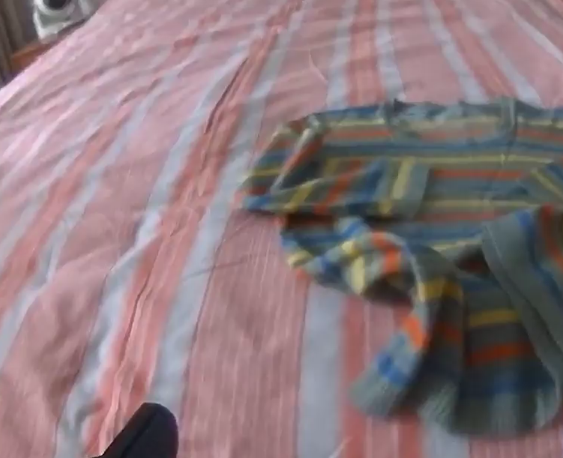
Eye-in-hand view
[request] Estimate the distance between the camera and pixel [327, 6].
[reply] around 1.152 m
[request] Estimate the camera's range to pixel [293, 17].
[reply] around 1.111 m
[request] Say how much deeper pixel [22, 258] sits than pixel [66, 454].
[reply] around 0.220 m
[request] Which has the larger distance to the camera, pixel [344, 330] or pixel [28, 56]?
[reply] pixel [28, 56]
[request] i need the depth for pixel [285, 306]
[reply] around 0.328 m
[request] what's the real distance pixel [285, 306] to pixel [344, 330]
[reply] around 0.051 m
